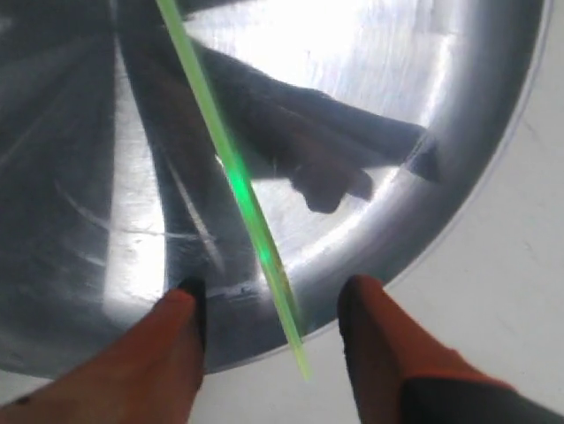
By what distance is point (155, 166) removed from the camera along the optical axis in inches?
5.91

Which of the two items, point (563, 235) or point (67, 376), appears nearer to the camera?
point (67, 376)

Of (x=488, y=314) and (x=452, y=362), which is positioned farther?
(x=488, y=314)

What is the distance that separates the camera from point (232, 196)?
0.518 feet

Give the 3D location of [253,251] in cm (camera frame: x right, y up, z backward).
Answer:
(-1.1, -1.5, -16.9)

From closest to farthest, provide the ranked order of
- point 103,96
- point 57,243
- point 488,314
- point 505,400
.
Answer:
point 505,400
point 103,96
point 57,243
point 488,314

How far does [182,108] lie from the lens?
0.14 metres

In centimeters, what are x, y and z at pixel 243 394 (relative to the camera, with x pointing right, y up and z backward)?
(-1.8, -8.4, -20.6)

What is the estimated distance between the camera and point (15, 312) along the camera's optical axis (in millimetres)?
165

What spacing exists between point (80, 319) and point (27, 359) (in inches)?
0.88

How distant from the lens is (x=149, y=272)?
6.68 inches

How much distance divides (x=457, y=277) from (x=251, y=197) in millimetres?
97

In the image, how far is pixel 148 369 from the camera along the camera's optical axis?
0.07 m

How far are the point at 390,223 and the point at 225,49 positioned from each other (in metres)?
0.09

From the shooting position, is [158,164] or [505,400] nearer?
[505,400]

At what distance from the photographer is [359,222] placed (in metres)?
0.17

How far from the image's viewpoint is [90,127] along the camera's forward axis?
14.2 cm

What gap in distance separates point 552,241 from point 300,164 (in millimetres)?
114

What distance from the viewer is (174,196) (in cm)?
15.6

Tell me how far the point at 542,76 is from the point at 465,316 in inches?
4.15

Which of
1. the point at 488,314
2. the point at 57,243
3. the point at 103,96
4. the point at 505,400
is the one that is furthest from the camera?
the point at 488,314

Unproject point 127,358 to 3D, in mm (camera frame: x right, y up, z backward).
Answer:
(-27, -25, -77)

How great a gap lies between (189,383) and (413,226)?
0.10 m
